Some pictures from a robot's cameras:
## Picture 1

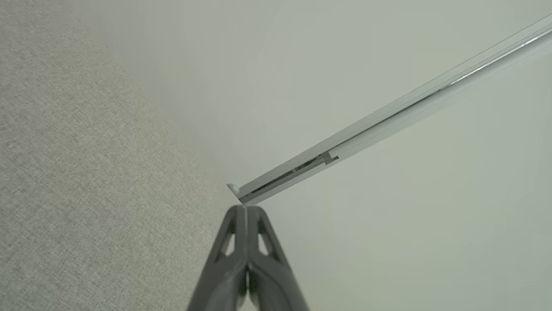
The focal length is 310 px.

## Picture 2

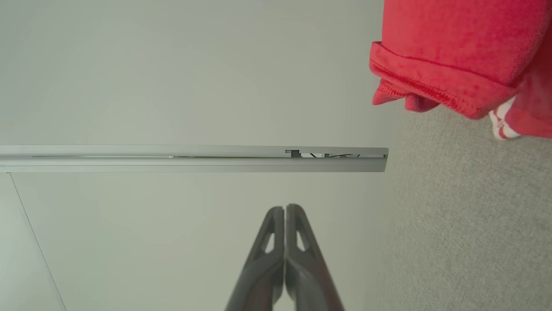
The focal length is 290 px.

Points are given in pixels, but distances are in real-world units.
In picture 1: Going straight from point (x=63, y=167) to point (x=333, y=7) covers 24 inches.
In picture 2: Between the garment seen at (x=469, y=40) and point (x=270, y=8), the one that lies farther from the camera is point (x=270, y=8).
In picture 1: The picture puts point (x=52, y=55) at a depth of 10 inches.
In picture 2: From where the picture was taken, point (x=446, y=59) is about 6 inches away.
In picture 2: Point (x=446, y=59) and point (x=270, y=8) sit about 22 inches from each other.
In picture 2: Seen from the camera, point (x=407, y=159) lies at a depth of 13 inches.
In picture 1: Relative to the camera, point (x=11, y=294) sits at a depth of 5 inches.
